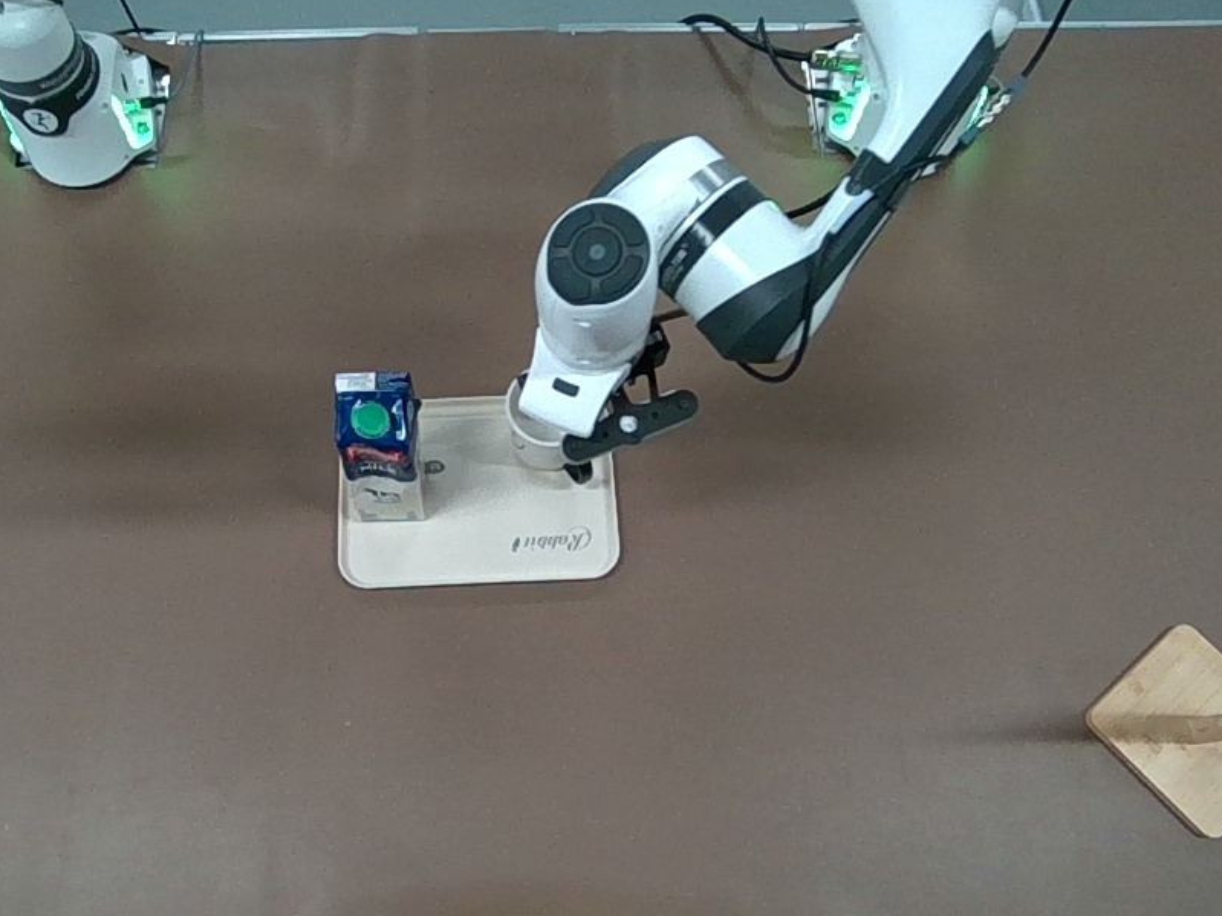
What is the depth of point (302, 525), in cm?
112.1
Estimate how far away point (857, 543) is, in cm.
109.6
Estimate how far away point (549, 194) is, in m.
1.255
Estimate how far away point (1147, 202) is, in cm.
125.6
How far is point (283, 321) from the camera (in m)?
1.213
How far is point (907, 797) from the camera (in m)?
1.006
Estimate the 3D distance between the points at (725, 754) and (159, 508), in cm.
66.9
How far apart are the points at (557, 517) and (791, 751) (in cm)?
34.3
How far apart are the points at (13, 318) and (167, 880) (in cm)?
68.5
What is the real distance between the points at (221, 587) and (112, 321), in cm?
36.8
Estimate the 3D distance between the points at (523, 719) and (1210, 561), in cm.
76.1
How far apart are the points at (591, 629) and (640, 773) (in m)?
0.153
